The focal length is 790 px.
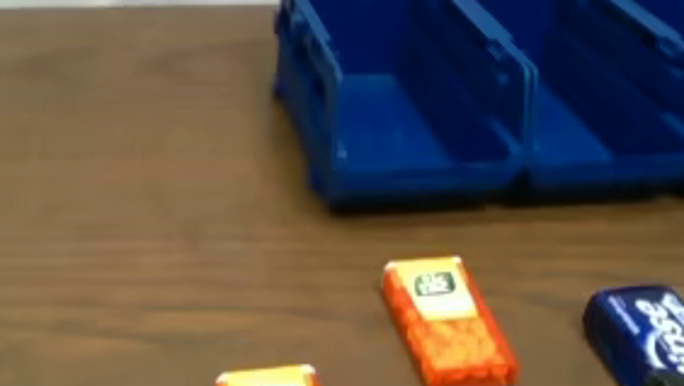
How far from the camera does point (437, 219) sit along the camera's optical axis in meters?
0.423

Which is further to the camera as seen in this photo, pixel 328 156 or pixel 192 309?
pixel 328 156

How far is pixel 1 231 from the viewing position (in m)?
0.369

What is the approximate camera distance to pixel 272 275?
371 mm

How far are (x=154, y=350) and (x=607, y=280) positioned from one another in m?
0.218

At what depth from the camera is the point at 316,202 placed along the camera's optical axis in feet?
1.385

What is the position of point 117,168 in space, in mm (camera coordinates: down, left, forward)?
(-13, 124, 424)

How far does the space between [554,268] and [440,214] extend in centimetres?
6.1

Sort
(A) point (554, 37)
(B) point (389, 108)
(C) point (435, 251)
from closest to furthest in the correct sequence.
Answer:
(C) point (435, 251) < (B) point (389, 108) < (A) point (554, 37)

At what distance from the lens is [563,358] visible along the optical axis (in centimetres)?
35.5

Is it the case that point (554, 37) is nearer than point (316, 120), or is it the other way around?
point (316, 120)

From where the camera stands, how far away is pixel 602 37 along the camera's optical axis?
494 mm

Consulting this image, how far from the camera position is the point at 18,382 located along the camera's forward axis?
30.1 centimetres

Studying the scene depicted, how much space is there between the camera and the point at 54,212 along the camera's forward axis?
38.7 centimetres

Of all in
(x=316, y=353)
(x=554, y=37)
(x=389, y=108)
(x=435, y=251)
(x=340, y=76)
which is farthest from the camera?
(x=554, y=37)

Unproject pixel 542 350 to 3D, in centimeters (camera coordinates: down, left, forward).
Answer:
(6.6, -8.4, 35.7)

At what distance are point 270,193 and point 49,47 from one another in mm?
222

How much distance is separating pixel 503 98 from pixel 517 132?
2.0cm

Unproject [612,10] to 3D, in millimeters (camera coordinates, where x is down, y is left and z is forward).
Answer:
(-109, -159, 484)

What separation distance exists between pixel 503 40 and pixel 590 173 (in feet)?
0.268

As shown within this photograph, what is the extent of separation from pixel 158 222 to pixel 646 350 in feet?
0.731

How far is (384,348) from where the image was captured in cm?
34.5

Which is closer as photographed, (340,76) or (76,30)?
(340,76)
